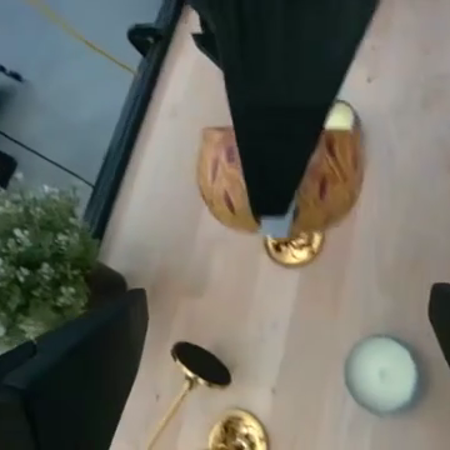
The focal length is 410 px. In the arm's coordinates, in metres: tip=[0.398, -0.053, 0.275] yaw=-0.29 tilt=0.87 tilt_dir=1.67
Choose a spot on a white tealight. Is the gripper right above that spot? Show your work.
White tealight: pixel (383, 373)
Where the gripper would land: (392, 377)
Offset right in the image ≈ -0.007 m
Offset up in the image ≈ 0.003 m
Image right, in the arm's axes = (cos(yaw), sin(yaw)) = (cos(-0.29), sin(-0.29)) = (0.958, -0.286)
Image up, in the arm's axes = (-sin(yaw), cos(yaw)) = (0.286, 0.958)
Move = offset right × image right + offset up × image up = -0.007 × (0.958, -0.286) + 0.003 × (0.286, 0.958) = (-0.006, 0.005) m
New position = tip + move = (0.398, -0.053) + (-0.006, 0.005) = (0.392, -0.048) m
Distance to move = √((-0.006)² + 0.005²) = 0.008 m
Lined up (within 0.02 m)? 0.008 < 0.02, so yes
